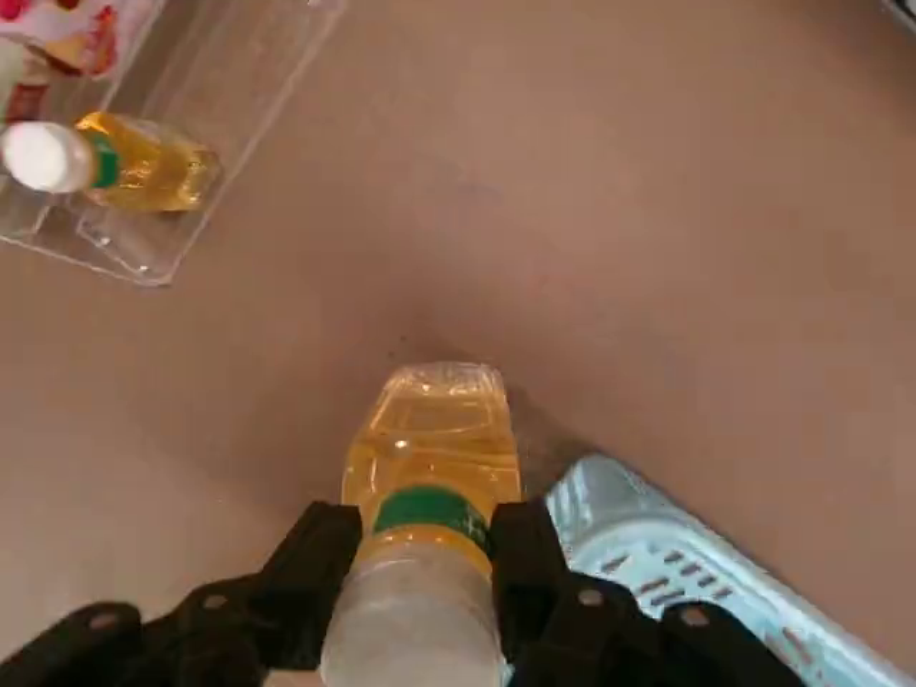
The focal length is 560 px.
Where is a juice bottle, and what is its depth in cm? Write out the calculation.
Location: (129, 163)
Edge pixels: (99, 204), (119, 115)
Span in pixels = √((119 − 99)² + (204 − 115)²) = 91 px
Physical span ≈ 6.6 cm
Depth = focal length × physical span / span in pixels = 560 × 6.6 / 91 = 40.6 cm
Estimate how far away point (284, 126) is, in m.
0.473
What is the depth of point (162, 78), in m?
0.466
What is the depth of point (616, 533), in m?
0.351
